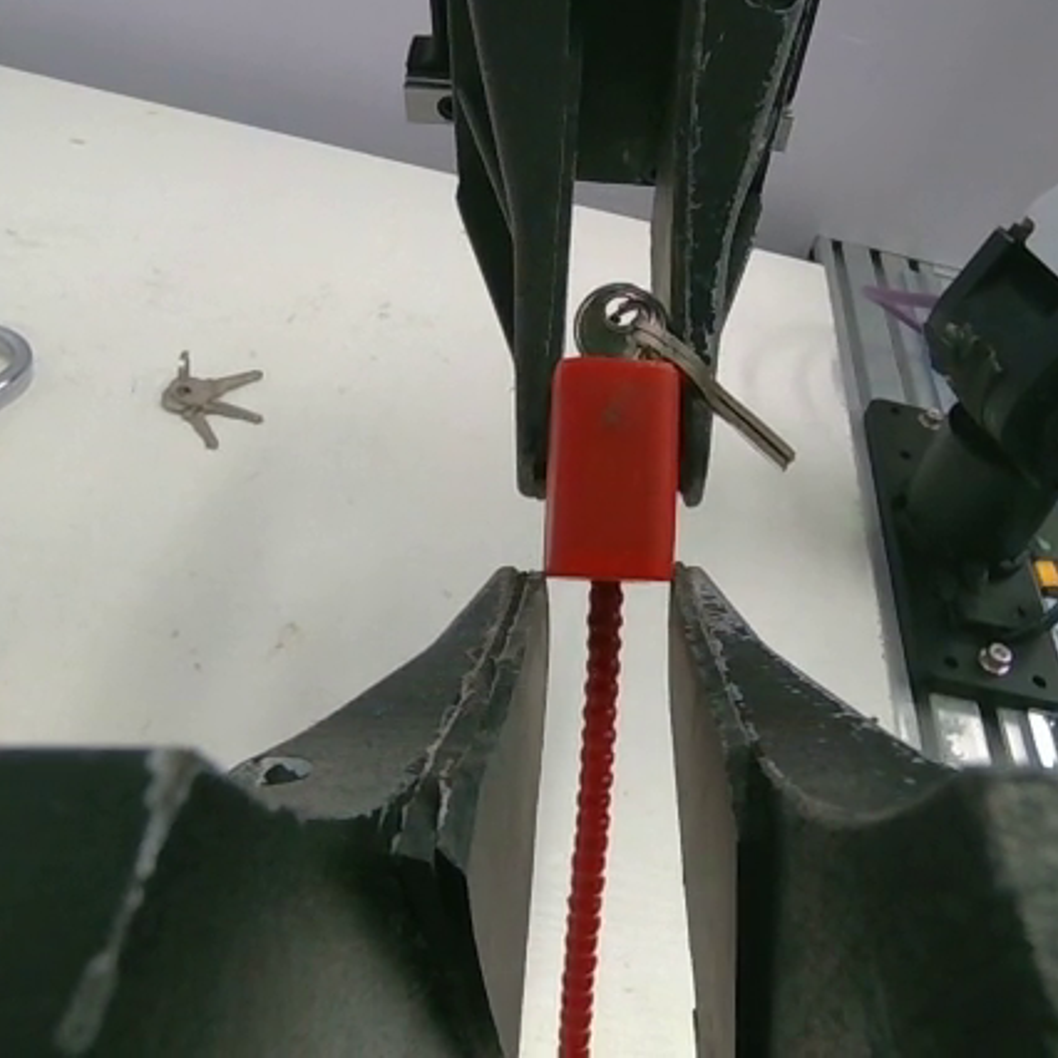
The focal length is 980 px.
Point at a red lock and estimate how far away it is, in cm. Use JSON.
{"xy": [614, 406], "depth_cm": 13.2}
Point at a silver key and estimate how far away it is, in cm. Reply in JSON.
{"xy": [189, 398], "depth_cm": 43.4}
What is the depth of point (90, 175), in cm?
55.9
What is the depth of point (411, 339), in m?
0.508
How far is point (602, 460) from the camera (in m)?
0.132
